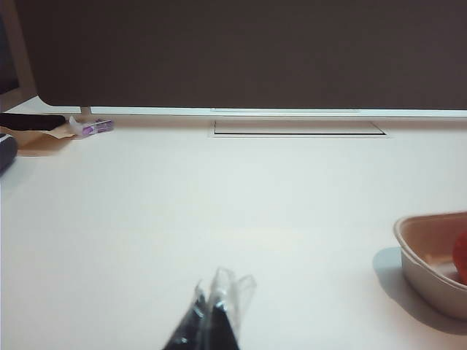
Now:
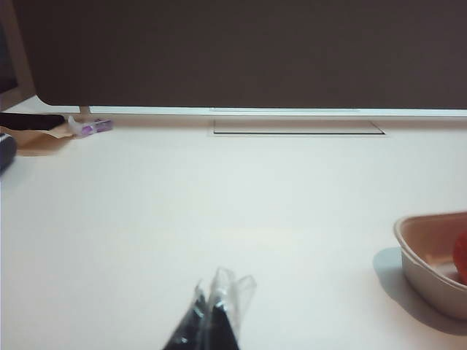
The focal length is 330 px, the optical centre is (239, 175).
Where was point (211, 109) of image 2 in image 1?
[211, 109]
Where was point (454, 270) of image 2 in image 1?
[454, 270]
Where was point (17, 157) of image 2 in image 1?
[18, 157]
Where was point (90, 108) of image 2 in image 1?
[91, 108]
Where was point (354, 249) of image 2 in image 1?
[354, 249]
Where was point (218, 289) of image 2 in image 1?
[218, 289]
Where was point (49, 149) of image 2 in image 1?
[50, 149]
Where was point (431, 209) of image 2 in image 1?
[431, 209]
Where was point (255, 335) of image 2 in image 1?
[255, 334]
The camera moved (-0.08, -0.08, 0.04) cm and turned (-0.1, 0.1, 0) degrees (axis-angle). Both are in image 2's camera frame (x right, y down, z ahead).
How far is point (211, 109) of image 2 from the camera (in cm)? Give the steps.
Match in image 1: (211, 109)
Lens distortion: small
Without the rotation = (211, 109) rotated by (0.1, -0.1, 0) degrees = (210, 108)
Disparity in x = 210 - 211 = -1 px, too small to triangulate
Depth ~ 83.3 cm
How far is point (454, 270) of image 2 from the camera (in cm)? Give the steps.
Match in image 1: (454, 270)
Lens distortion: small
Without the rotation = (454, 270) rotated by (0.1, -0.1, 0) degrees = (453, 269)
Disparity in x = 453 - 454 = -1 px, too small to triangulate
Depth ~ 34.1 cm
